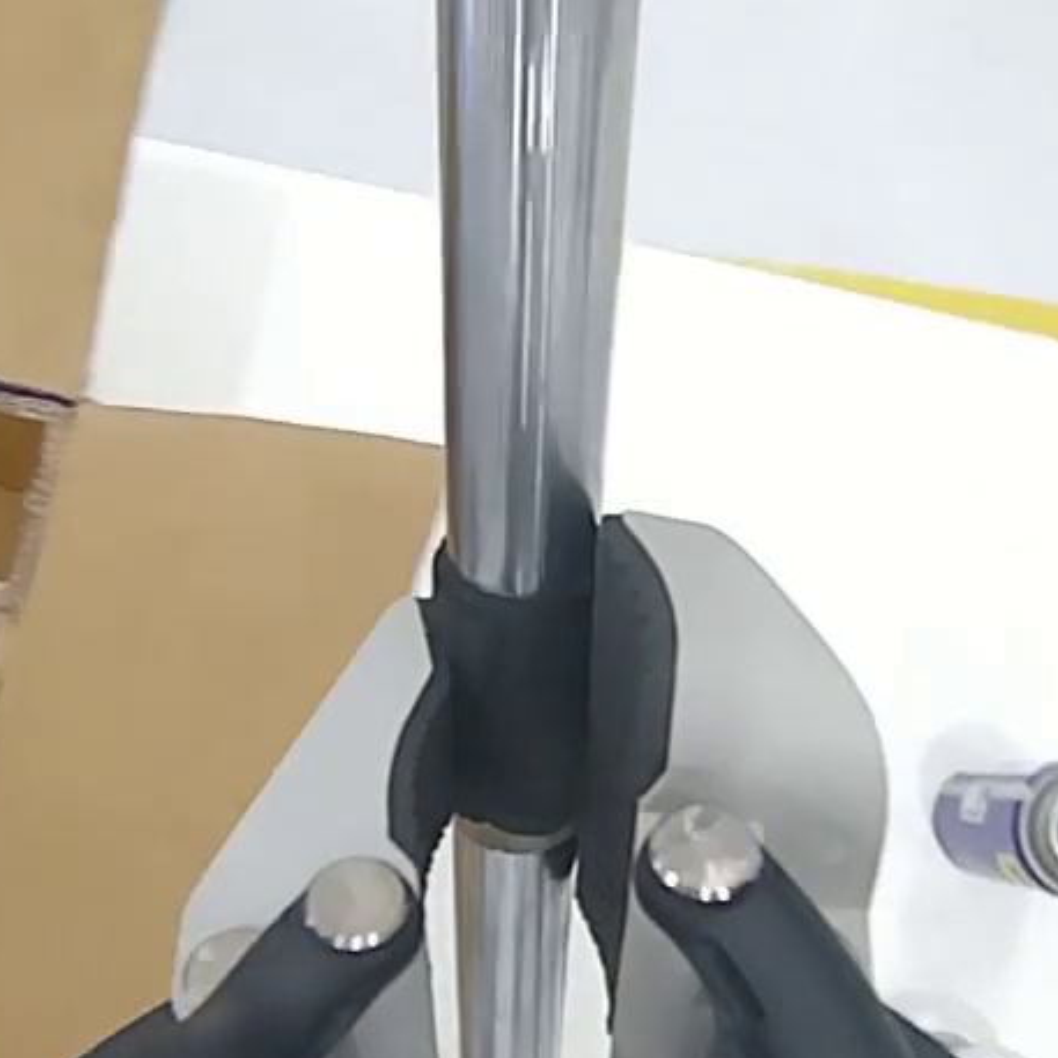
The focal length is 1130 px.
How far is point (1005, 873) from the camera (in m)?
0.404
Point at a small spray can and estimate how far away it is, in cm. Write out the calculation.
Location: (1045, 823)
Endpoints: (1045, 765), (1045, 892)
Apparent span = 892 − 765 = 127 px
Actual span ≈ 4.1 cm
Depth = focal length × actual span ÷ apparent span = 1130 × 4.1 ÷ 127 = 36.5 cm
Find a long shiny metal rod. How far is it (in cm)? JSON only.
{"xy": [533, 26], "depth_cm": 8.5}
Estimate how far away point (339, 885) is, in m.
0.086
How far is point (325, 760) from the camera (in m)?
0.102
